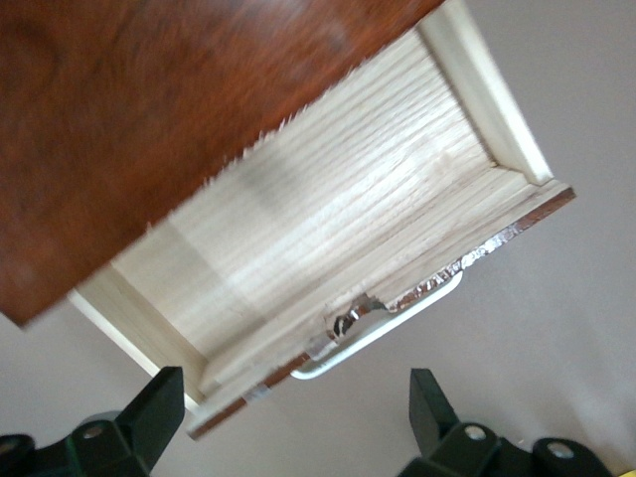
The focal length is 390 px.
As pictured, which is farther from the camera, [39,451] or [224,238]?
[224,238]

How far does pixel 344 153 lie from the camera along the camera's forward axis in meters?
0.295

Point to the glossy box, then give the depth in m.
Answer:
(149, 109), 0.200 m

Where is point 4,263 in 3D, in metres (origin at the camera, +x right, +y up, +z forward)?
(-0.187, -0.012, 0.225)

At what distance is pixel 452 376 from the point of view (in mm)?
493

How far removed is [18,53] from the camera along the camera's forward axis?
0.193m

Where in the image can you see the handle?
(384, 327)

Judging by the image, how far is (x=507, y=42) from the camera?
1.255 feet

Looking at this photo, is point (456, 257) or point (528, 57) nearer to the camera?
point (456, 257)

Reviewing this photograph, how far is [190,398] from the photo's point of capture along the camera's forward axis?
29.3 cm

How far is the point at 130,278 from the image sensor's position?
321 mm

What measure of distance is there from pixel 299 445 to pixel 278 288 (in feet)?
1.017

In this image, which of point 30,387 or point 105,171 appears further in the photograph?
point 30,387

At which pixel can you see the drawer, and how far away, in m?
[327, 208], 0.308 m

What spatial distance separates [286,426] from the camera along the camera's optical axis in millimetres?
516

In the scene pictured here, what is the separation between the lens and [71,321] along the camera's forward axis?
18.95 inches

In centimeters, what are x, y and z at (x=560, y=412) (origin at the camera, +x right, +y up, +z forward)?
(32.1, -22.8, 51.2)

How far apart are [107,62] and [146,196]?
70mm

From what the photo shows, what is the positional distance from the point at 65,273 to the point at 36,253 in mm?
19

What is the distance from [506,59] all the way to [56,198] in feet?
1.350
